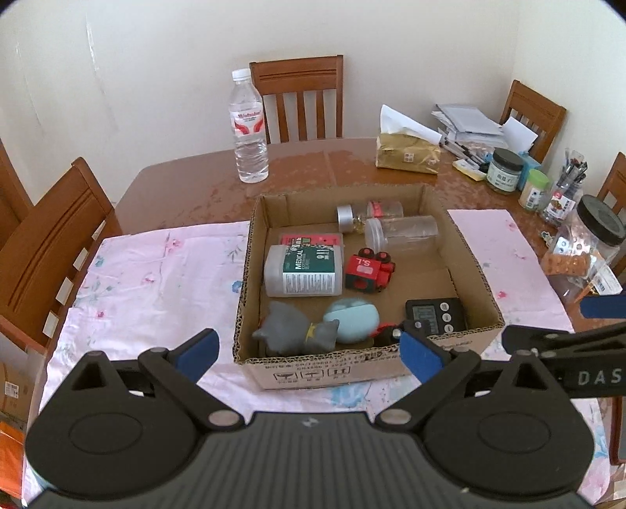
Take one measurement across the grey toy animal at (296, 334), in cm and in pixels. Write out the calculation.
Actual size ≈ 6.7 cm
Opposite edges: (262, 323), (334, 347)
Apparent size = √((334 − 262)² + (347 − 323)²) = 76 px
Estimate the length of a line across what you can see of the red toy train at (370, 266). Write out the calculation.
Actual size ≈ 4.9 cm
Opposite edges: (365, 292), (374, 252)
Apparent size = √((374 − 365)² + (292 − 252)²) = 41 px
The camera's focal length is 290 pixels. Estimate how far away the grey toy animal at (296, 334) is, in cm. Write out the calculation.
Depth = focal length × actual size ÷ apparent size = 290 × 6.7 ÷ 76 = 25.6 cm
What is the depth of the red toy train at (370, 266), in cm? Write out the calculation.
Depth = focal length × actual size ÷ apparent size = 290 × 4.9 ÷ 41 = 34.7 cm
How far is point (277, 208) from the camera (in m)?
0.406
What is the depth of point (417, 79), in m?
1.082
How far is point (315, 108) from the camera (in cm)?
113.3
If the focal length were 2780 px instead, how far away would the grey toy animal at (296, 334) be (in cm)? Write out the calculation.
Depth = focal length × actual size ÷ apparent size = 2780 × 6.7 ÷ 76 = 245.1 cm
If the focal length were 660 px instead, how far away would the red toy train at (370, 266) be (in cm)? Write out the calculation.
Depth = focal length × actual size ÷ apparent size = 660 × 4.9 ÷ 41 = 78.9 cm
